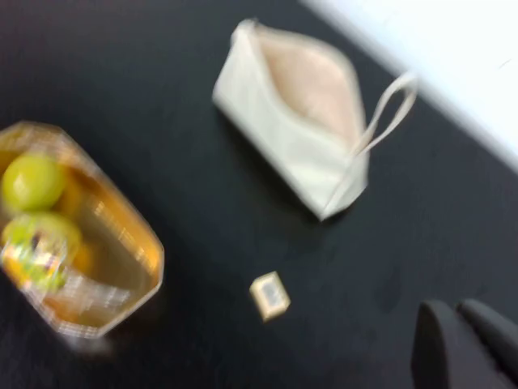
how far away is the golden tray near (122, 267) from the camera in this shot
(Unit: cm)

43.1 cm from the camera.

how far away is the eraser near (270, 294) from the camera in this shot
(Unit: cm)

45.5 cm from the camera.

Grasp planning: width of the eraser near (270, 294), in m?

Just about 0.031 m.

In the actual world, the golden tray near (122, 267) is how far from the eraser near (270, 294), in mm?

That's roughly 135 mm.

